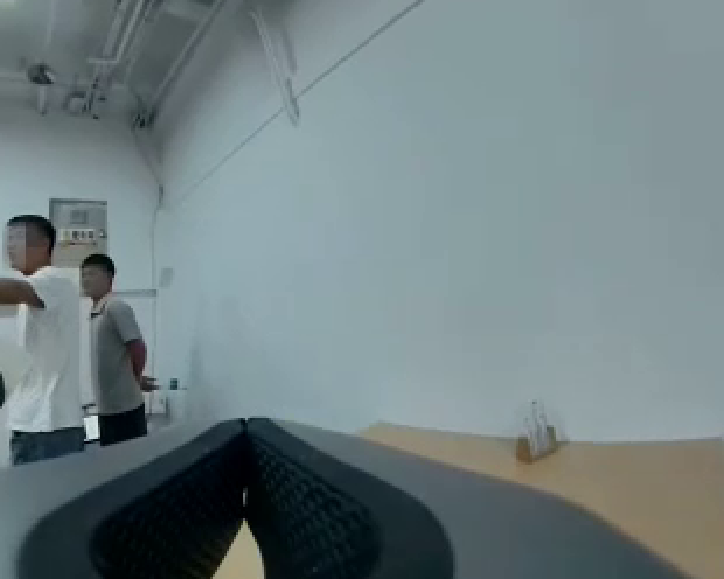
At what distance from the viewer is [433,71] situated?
97.7cm

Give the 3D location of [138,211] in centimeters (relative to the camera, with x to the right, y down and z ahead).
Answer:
(-158.5, -55.7, 215.0)

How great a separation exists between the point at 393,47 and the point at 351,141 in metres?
0.347

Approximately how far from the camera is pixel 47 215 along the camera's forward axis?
166.3 cm

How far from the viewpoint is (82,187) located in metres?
1.847

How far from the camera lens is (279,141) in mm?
1414

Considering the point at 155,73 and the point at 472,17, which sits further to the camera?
the point at 155,73

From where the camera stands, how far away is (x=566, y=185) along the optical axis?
816 millimetres

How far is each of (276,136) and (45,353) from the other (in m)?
1.255

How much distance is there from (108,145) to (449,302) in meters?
2.504

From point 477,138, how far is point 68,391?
4.811 ft

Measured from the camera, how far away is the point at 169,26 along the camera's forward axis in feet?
5.127

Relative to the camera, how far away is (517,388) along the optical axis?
0.925m

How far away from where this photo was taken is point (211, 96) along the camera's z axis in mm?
1729

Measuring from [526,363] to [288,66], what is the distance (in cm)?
142.7

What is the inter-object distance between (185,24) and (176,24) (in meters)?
0.058

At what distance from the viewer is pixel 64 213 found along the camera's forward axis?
1.747m

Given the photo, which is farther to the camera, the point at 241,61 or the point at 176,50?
the point at 176,50

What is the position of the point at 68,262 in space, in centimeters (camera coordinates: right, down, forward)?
(-187.7, -14.1, 176.7)

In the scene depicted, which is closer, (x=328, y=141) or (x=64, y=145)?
(x=328, y=141)

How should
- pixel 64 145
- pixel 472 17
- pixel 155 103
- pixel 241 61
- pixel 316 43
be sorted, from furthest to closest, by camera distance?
pixel 155 103 > pixel 64 145 > pixel 241 61 > pixel 316 43 > pixel 472 17

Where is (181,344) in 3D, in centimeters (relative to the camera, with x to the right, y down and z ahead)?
(-118.5, 39.5, 214.2)

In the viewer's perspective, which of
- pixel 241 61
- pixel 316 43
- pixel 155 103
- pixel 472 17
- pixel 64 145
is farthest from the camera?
pixel 155 103
